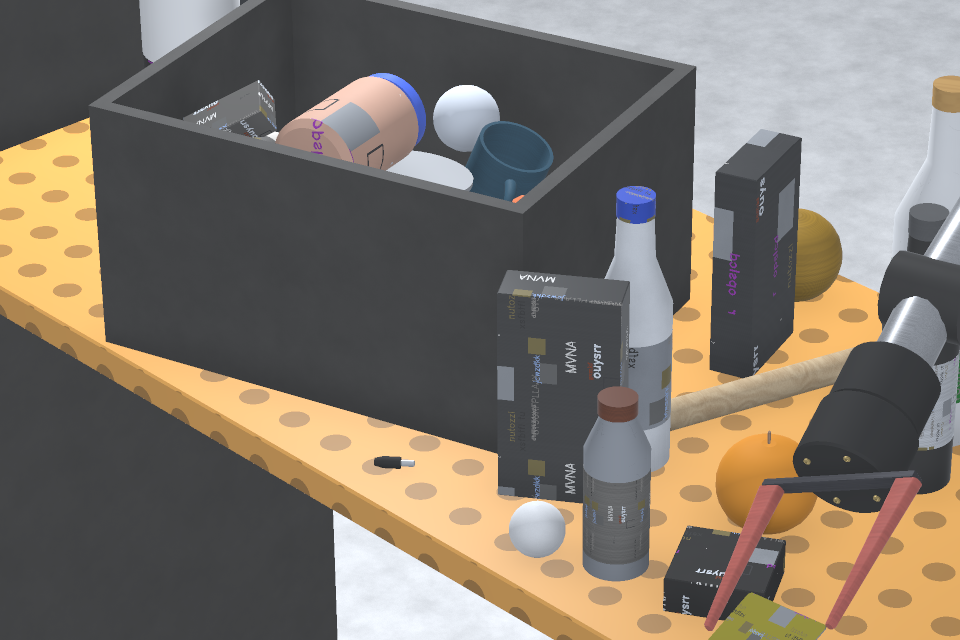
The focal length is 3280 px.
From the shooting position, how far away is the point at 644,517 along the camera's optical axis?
2.423 metres

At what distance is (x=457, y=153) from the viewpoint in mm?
2855

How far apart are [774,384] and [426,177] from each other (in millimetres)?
337

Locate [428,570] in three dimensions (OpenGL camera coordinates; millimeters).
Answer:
(-63, -308, -4030)

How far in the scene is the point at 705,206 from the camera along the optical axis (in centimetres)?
487.3

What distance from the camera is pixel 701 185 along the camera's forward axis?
16.184ft

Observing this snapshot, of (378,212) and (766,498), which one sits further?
(378,212)

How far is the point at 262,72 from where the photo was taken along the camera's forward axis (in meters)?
2.857

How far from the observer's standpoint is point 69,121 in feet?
10.243

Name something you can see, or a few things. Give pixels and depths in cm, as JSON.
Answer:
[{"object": "bottle", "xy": [616, 490], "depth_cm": 240.0}, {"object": "jar", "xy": [362, 123], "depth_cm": 263.4}]

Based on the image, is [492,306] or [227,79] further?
[227,79]

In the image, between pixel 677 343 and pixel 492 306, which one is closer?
pixel 492 306

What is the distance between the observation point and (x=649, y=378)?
8.296ft

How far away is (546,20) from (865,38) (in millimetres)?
530

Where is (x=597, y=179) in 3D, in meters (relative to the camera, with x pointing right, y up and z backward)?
(0.093, 0.111, -2.586)

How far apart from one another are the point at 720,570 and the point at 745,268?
338 millimetres

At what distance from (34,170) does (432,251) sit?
24.88 inches

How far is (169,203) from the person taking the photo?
2655 millimetres
